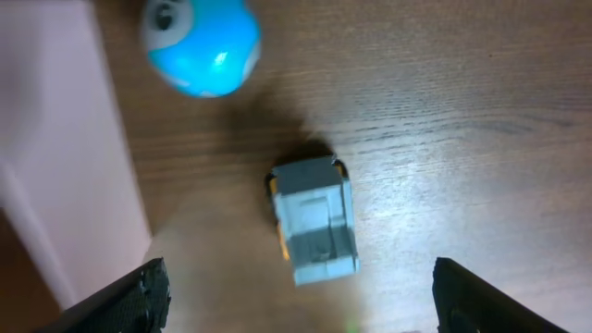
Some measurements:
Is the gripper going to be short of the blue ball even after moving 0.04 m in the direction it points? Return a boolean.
True

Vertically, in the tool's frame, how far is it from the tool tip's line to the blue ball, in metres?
0.070 up

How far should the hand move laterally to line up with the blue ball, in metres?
0.043 to the left

